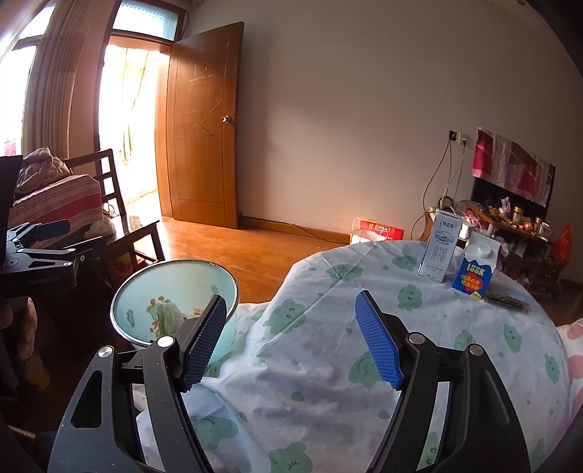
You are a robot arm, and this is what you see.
What's the range from the camera to the green-printed tablecloth located at (328, 364)? Use a full sentence.
Answer:
The z-distance from the camera to the green-printed tablecloth located at (328, 364) is 0.22 m.
Camera distance of the white milk carton located at (439, 247)? Use a full sentence.
Answer:
The distance from the camera to the white milk carton located at (439, 247) is 0.35 m.
How far is the blue juice carton located at (476, 271) from me, looking through this camera? Use a full sentence.
Answer:
The blue juice carton located at (476, 271) is at a depth of 0.31 m.
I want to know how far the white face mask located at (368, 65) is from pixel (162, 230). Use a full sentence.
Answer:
I can't find the white face mask in this picture.
